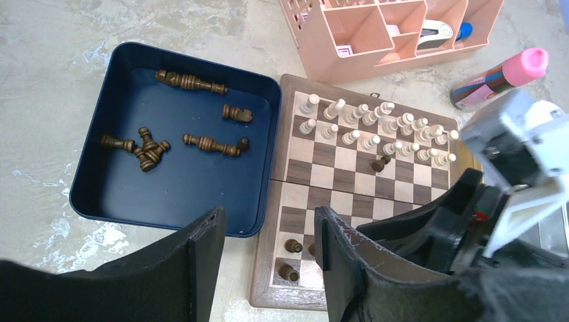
How far off is the pink-capped bottle at (524, 67) from whoever took this picture?

Roughly 375 mm from the viewpoint.

How far to go forward till I'm level with the blue tray at (198, 180)?

Approximately 135 mm.

Distance of the board at (323, 176) from the gripper fingertips?

224 mm away.

How much do the fingers need to go left or right to get in line with the pink-capped bottle at (524, 67)?

My estimate is 318 mm right.

